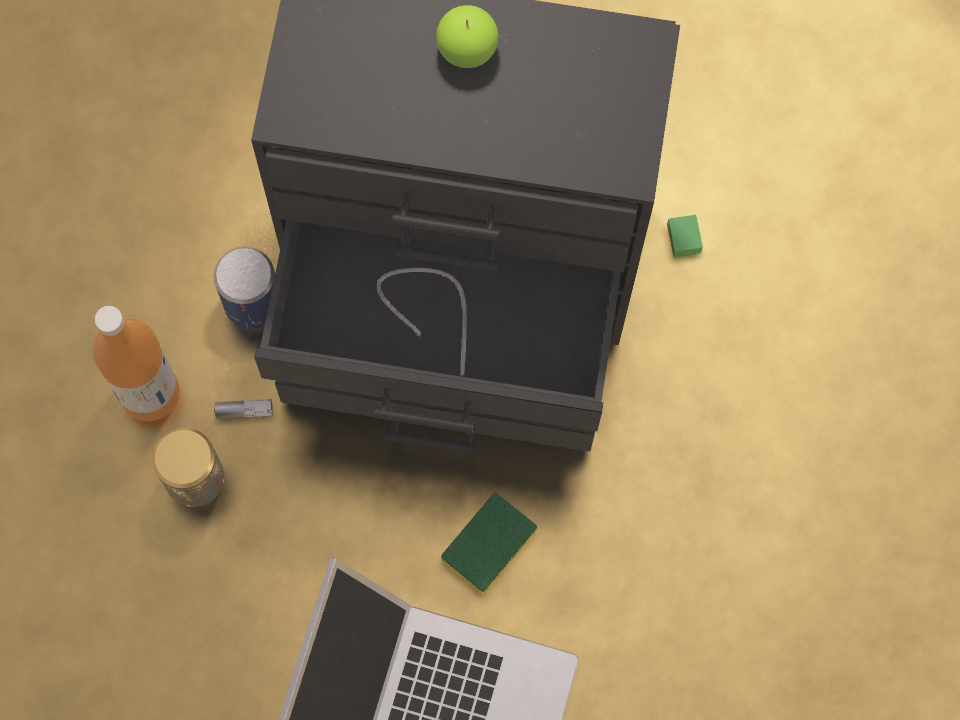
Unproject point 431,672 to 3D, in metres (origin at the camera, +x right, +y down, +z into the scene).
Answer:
(-0.058, 0.374, 2.406)

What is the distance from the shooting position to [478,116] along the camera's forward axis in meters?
2.085

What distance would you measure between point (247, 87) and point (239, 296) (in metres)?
0.344

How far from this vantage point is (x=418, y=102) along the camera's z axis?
2089 mm

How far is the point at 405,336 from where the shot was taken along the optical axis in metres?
2.320

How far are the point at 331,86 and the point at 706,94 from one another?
2.329ft

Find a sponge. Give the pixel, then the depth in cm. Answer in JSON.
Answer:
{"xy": [488, 543], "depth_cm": 243.7}

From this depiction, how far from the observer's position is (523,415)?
227.5cm

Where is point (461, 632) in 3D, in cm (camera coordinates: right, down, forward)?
(-2.2, 32.8, 242.1)

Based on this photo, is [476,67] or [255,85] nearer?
[476,67]

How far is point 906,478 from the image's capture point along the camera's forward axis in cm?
249.1

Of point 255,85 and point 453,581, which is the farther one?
point 255,85

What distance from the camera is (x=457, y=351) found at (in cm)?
231.6

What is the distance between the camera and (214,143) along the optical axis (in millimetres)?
2613

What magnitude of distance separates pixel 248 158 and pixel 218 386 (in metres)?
0.309

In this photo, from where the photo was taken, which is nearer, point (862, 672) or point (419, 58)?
point (419, 58)

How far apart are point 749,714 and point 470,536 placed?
1.300 feet

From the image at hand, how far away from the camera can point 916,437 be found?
2.506 metres
